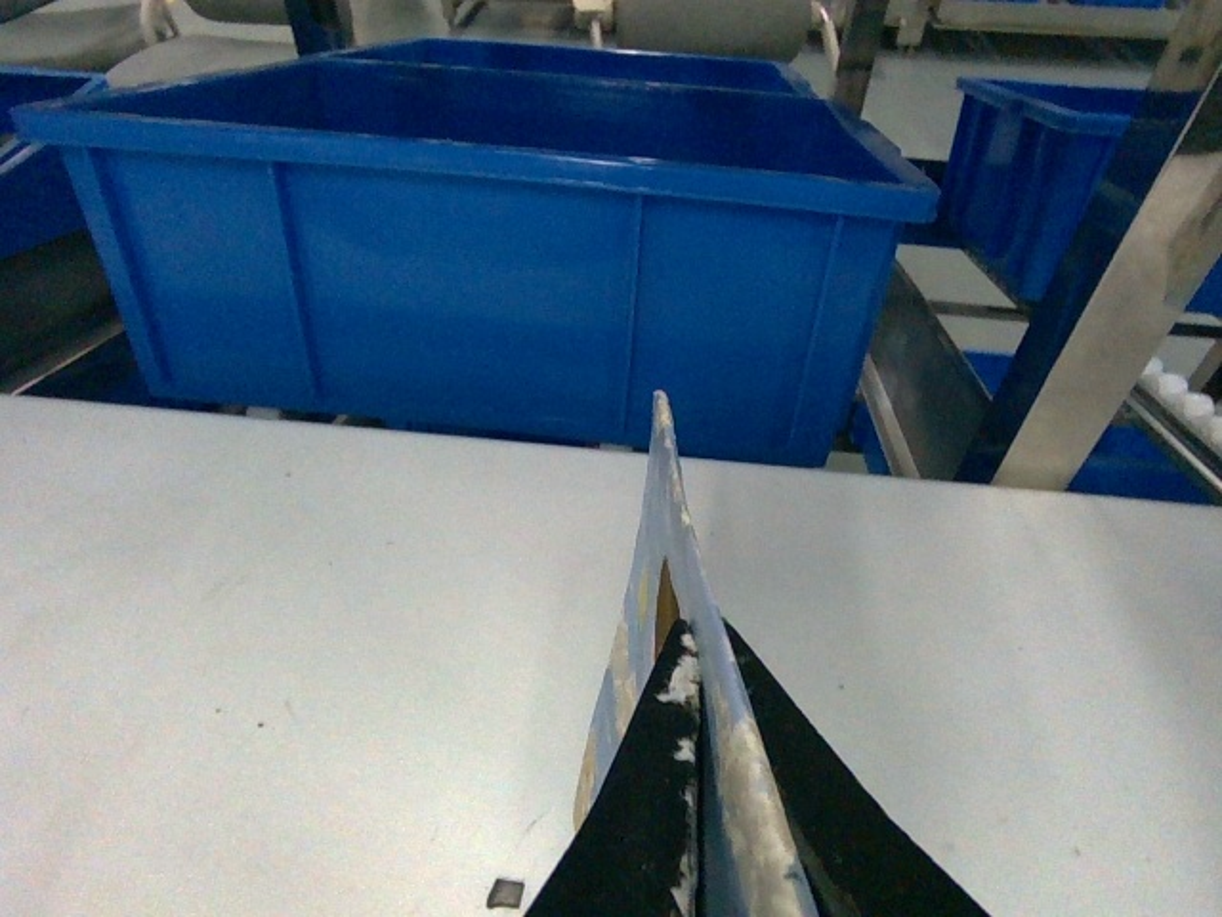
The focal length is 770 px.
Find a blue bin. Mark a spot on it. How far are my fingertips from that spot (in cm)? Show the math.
Where the fingertips would meet: at (696, 648), depth ≈ 10.0 cm
Blue bin: at (476, 247), depth ≈ 40.3 cm
Forward = object depth − fingertip depth = 40.3 − 10.0 = 30.3 cm
Right of the fingertips ≈ -8.9 cm
Down from the fingertips ≈ -14.2 cm
Straight-line distance = √(forward² + right² + down²) = √(30.3² + (-8.9)² + (-14.2)²) = 34.6 cm
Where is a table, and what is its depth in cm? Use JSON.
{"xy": [287, 629], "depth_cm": 31.2}
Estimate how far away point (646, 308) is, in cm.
41.3
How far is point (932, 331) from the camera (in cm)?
54.2
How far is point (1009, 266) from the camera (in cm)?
77.9
